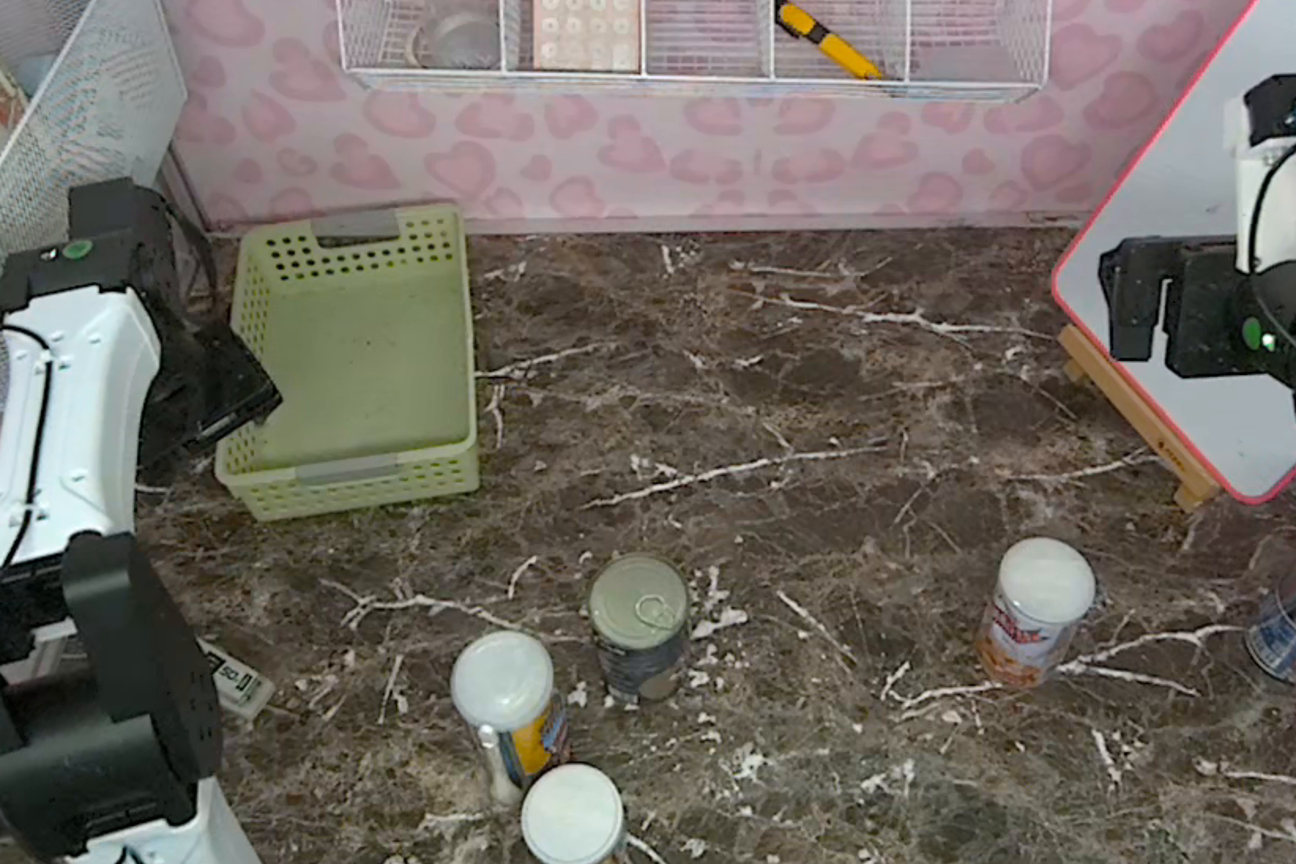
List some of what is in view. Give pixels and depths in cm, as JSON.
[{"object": "short orange can white lid", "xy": [573, 812], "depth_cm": 78.7}]
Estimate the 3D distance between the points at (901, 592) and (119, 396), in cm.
62.4
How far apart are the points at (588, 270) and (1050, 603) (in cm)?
57.3
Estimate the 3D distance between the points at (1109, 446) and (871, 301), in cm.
26.3
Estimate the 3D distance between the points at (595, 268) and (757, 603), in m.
0.403
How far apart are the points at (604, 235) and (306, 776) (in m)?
0.596
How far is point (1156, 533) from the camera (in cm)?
100.3
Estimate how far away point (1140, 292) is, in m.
0.602
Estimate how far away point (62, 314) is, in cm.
60.3
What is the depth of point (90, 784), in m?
0.501
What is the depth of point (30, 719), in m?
0.492
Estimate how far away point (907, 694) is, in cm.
91.1
